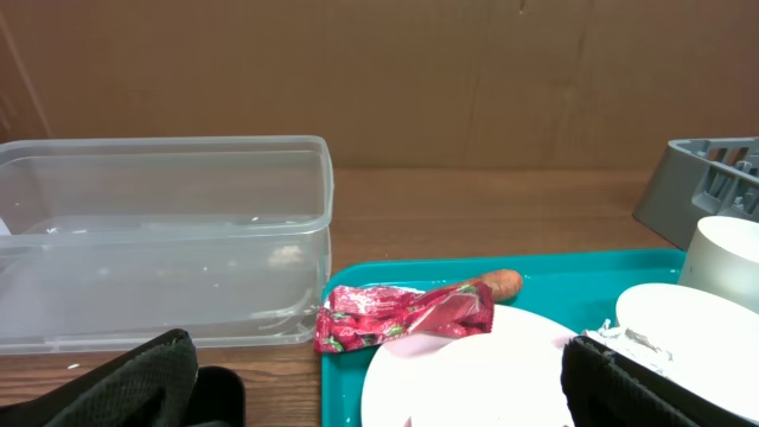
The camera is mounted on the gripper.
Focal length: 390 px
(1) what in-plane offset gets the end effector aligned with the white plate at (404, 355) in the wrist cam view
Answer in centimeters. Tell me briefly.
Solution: Go 1.8 cm right and 14.2 cm down.
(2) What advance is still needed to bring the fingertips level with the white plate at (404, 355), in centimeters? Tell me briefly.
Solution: I'd say 13.5 cm.
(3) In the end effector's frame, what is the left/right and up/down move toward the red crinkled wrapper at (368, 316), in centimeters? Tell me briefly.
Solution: You'd move 0.9 cm left and 11.8 cm down.
